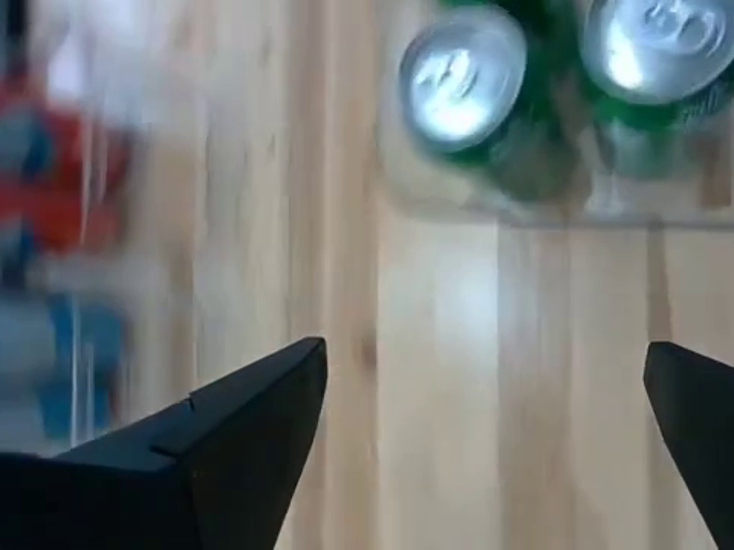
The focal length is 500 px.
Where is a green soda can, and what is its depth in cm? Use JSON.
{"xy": [476, 106], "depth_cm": 18.8}
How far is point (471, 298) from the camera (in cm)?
32.4
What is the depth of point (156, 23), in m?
0.422
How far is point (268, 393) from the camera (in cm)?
7.9
